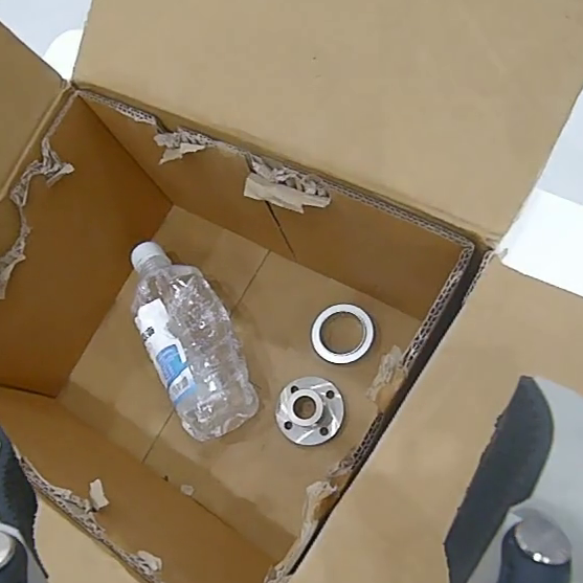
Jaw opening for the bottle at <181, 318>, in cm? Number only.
7.0
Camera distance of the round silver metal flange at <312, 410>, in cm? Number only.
41.5
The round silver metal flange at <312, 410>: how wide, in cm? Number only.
5.7
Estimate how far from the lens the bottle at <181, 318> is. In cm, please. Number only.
41.0
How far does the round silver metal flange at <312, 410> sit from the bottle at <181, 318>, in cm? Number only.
13.0
